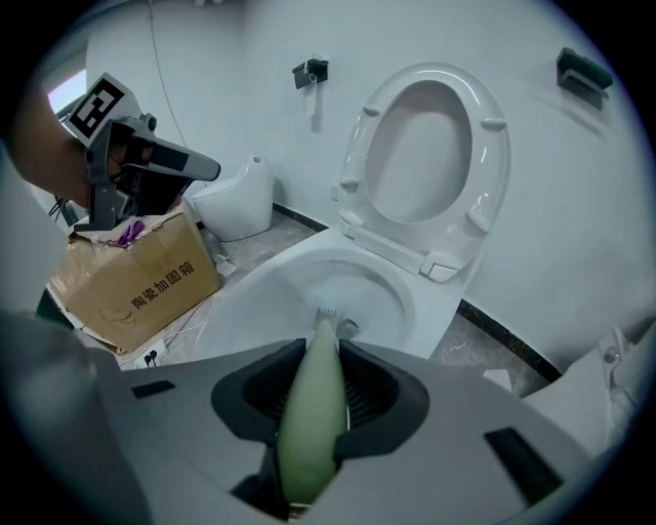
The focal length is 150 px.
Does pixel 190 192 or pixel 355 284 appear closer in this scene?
pixel 355 284

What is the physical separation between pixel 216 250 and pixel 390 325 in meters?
1.289

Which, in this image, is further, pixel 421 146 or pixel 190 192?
pixel 190 192

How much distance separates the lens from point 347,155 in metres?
0.339

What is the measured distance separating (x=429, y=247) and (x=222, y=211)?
1234 mm

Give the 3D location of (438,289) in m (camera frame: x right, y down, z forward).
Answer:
(0.230, 0.051, 0.270)

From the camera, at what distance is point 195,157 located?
114mm

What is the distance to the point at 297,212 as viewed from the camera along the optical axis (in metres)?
1.321

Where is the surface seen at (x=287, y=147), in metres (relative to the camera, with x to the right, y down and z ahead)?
(-0.283, -0.900, 1.005)

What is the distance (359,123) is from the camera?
293mm

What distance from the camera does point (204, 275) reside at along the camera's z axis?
2.239 feet

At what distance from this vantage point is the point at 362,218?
0.378 metres

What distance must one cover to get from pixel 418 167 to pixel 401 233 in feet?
0.522

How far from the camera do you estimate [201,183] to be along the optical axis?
1224mm

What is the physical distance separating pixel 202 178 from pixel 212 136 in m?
1.746

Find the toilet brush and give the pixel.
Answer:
[315,395]

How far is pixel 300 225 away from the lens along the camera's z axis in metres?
1.344

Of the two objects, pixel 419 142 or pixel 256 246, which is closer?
pixel 419 142
